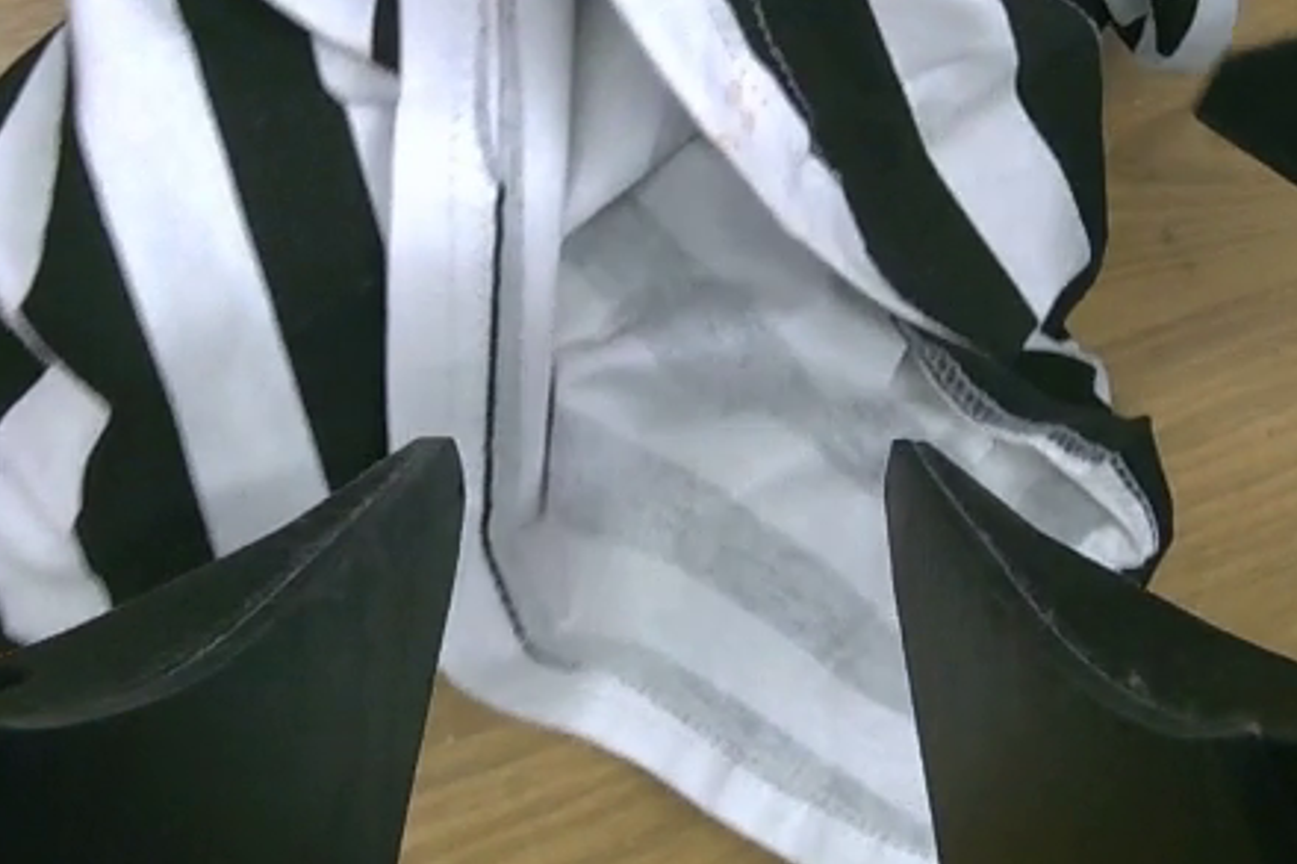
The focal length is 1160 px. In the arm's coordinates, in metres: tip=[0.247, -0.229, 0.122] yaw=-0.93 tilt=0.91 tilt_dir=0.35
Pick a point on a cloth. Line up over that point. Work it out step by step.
Cloth: pixel (567, 72)
Where the gripper would land: (522, 402)
Gap right in the picture ≈ -0.003 m
Gap up in the picture ≈ 0.060 m
Picture right, in the arm's axes = (cos(yaw), sin(yaw)) = (cos(-0.93), sin(-0.93)) = (0.598, -0.802)
Picture up, in the arm's axes = (-sin(yaw), cos(yaw)) = (0.802, 0.598)
Move = gap right · picture right + gap up · picture up = -0.003 · (0.598, -0.802) + 0.060 · (0.802, 0.598) = (0.046, 0.038) m
Goal = tip + move = (0.247, -0.229) + (0.046, 0.038) = (0.293, -0.191) m
Length of the move = √(0.046² + 0.038²) = 0.060 m
Lined up to begin with (within 0.02 m)? 0.060 ≥ 0.02, so no
